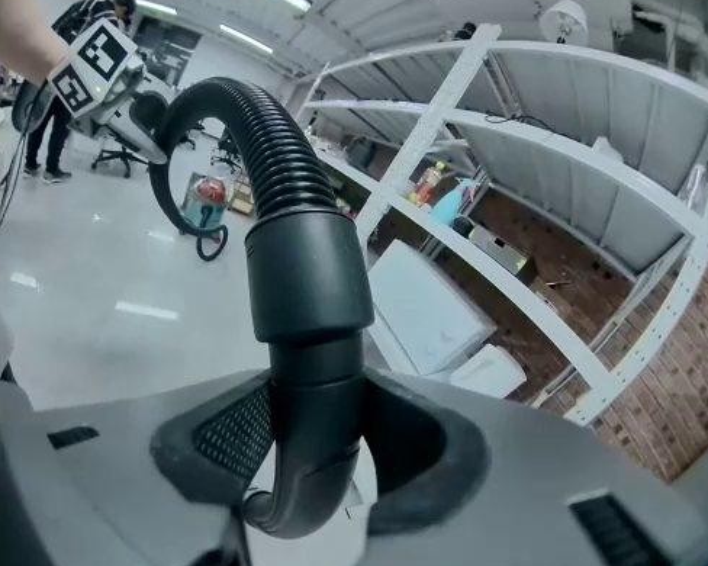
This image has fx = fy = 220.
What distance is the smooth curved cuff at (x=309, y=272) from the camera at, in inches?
3.4 in, roughly.
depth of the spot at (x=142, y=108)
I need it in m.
The spot at (x=142, y=108) sits about 0.149 m away.
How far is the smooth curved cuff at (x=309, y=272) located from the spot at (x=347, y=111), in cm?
The distance is about 191.7 cm.
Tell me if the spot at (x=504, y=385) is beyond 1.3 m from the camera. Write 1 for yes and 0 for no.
0
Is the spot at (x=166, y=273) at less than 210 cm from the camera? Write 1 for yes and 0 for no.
1
